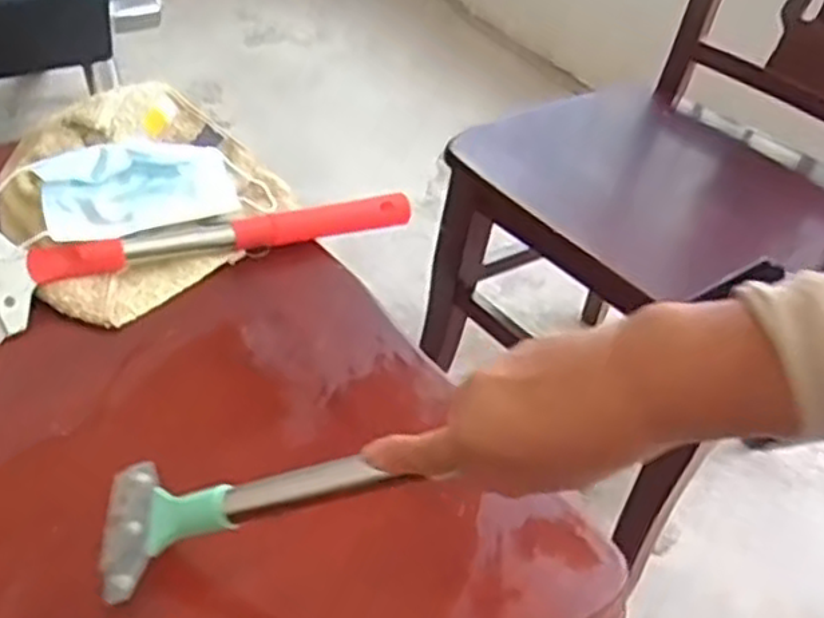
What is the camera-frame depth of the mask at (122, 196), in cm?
75.7
